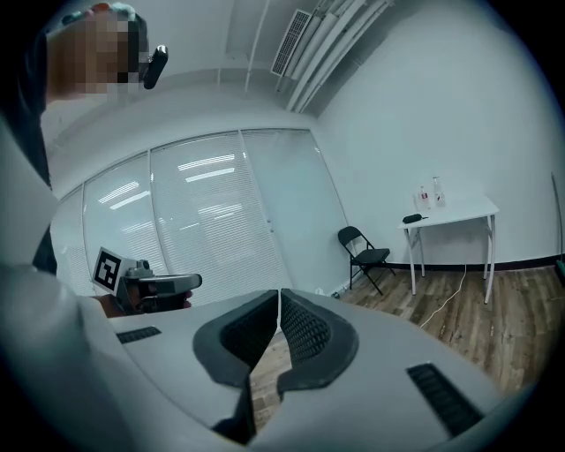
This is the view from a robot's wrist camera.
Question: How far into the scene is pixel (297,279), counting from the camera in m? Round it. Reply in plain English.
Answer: From the lens, pixel (297,279) is about 1.5m away.

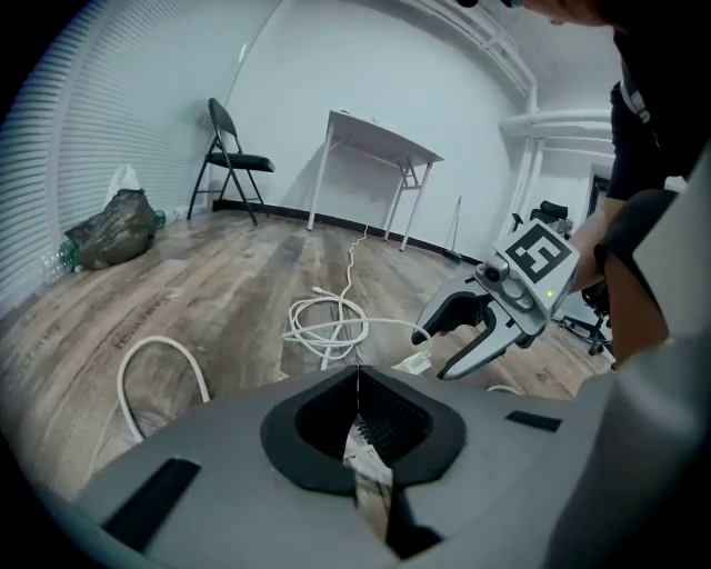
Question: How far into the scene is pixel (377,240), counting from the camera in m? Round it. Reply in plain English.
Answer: From the lens, pixel (377,240) is about 1.5m away.

